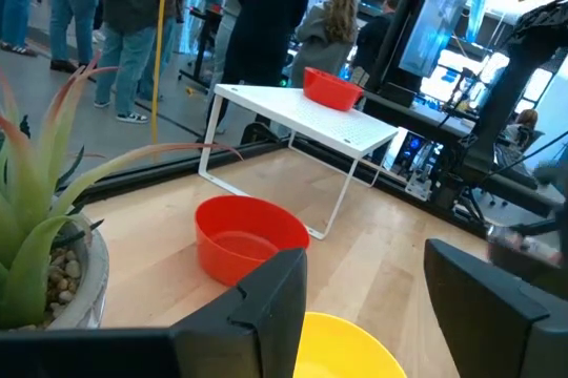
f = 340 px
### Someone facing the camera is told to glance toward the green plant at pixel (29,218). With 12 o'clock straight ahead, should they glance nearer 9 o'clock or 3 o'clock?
3 o'clock

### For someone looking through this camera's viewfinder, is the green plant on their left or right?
left

